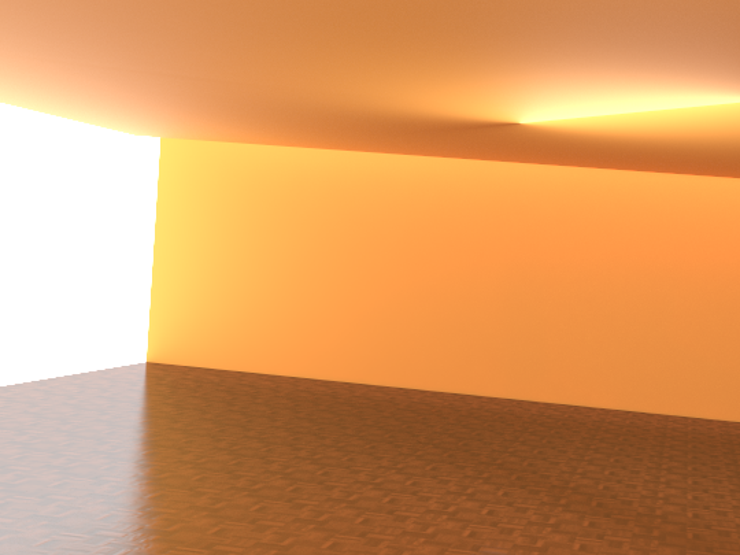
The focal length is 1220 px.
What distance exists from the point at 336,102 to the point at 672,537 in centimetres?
256

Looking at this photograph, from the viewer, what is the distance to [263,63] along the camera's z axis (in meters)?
4.77

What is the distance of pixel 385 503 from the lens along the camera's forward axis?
5.00 meters

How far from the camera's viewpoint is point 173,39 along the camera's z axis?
14.3 feet

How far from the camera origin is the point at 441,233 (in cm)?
910

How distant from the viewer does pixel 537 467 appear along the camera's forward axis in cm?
608

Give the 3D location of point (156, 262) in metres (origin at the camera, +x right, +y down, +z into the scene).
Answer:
(-1.65, -0.11, 9.68)

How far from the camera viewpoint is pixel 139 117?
764cm

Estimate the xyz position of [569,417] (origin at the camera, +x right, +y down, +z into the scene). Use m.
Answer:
(1.35, 0.95, 8.15)

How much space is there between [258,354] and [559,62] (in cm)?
577

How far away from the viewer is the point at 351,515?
472 centimetres

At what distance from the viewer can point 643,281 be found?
8706 millimetres

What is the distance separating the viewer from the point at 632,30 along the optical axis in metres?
3.39

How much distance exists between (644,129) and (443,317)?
11.7 ft

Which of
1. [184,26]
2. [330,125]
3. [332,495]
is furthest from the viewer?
[330,125]

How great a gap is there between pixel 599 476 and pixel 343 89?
7.48 feet

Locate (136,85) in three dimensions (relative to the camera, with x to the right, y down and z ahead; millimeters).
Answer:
(-1095, -902, 5935)

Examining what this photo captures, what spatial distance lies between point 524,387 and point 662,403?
1.03m

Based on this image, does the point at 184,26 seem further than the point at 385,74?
No

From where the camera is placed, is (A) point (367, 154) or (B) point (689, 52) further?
(A) point (367, 154)

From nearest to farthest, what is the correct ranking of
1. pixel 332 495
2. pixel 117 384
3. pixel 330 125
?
pixel 332 495 < pixel 330 125 < pixel 117 384

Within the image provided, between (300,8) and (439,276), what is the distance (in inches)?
222

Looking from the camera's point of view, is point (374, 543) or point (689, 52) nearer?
point (689, 52)
